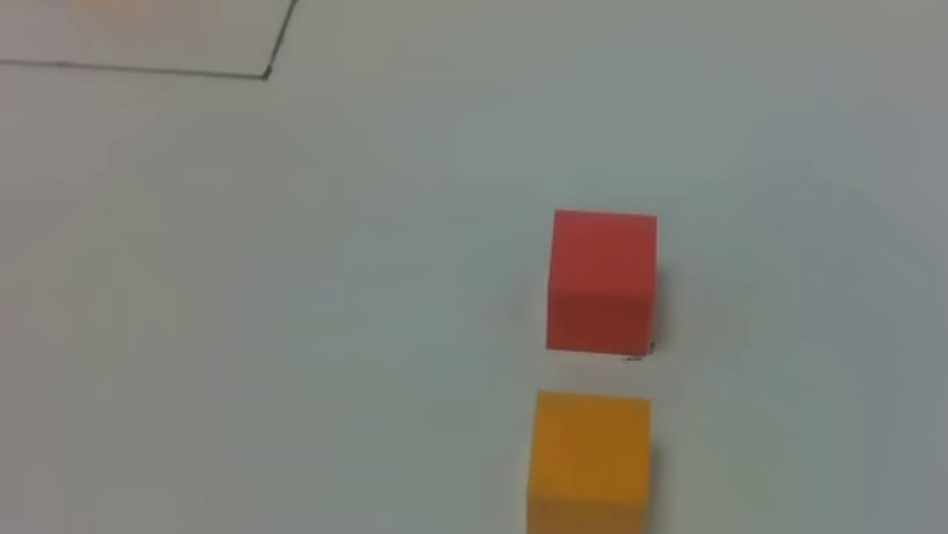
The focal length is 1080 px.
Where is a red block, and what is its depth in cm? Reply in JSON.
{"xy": [604, 254], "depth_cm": 41.7}
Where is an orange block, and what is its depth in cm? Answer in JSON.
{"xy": [590, 479], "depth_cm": 36.4}
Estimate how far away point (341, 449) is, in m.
0.41
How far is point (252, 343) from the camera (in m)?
0.44
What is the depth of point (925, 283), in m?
0.47
